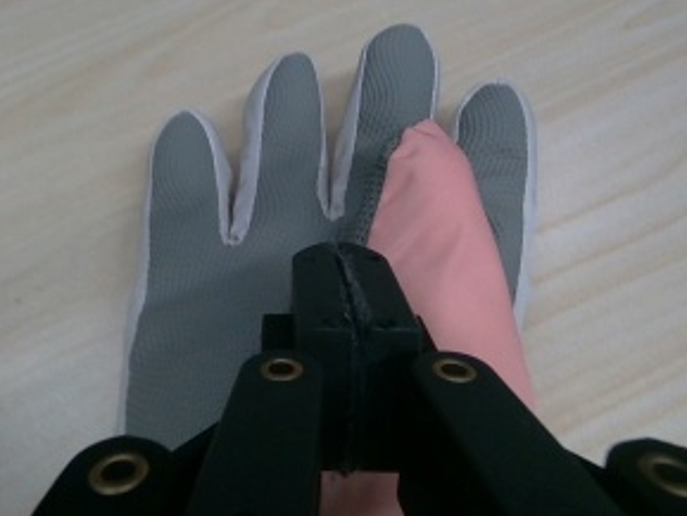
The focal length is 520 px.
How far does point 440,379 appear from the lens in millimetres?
73

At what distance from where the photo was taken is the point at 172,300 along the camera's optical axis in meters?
0.136

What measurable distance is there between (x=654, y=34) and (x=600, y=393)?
0.467ft

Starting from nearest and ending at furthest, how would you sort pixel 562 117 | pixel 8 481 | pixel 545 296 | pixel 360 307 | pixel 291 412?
pixel 291 412 < pixel 360 307 < pixel 8 481 < pixel 545 296 < pixel 562 117

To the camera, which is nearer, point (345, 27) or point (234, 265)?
point (234, 265)

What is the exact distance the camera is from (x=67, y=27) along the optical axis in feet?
0.628

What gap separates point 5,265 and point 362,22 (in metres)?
0.155

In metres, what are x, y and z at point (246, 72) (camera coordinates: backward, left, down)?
(-0.188, 0.036, -0.069)

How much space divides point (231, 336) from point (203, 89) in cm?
9.9

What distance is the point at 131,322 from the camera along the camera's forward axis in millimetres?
144

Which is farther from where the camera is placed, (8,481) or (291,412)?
(8,481)

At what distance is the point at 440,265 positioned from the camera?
0.325 ft

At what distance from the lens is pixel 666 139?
7.39 inches

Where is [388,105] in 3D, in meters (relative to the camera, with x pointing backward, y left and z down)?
(-0.140, -0.012, -0.041)

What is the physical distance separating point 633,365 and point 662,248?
0.040 meters

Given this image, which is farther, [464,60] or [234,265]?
[464,60]

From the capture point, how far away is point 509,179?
145 mm

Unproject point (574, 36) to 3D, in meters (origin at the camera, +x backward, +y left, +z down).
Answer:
(-0.204, -0.087, -0.084)

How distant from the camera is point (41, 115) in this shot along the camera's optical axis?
175 mm

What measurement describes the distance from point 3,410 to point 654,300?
19.3cm

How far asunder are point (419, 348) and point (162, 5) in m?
0.183

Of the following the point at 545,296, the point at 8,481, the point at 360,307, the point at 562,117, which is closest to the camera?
the point at 360,307

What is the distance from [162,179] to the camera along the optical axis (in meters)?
0.151
